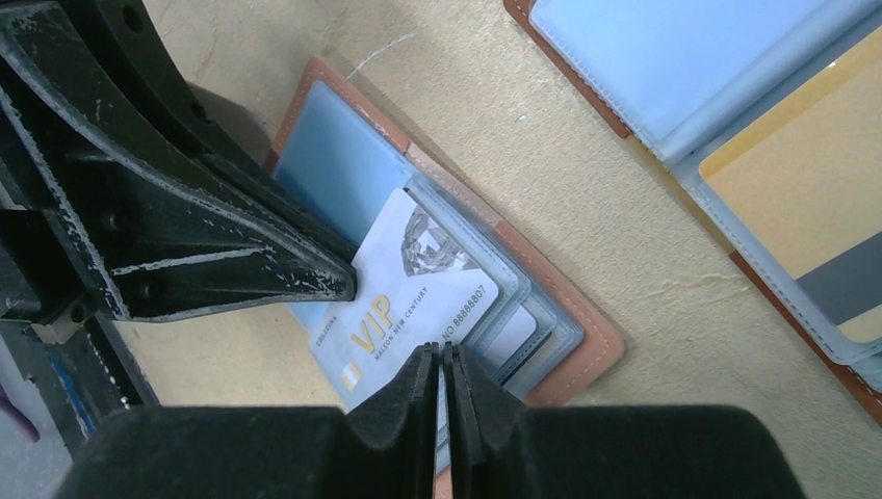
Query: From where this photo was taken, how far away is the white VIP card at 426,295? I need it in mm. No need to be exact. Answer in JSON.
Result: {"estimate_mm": 157}
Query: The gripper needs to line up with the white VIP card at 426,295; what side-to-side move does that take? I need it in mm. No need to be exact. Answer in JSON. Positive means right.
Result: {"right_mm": -6}
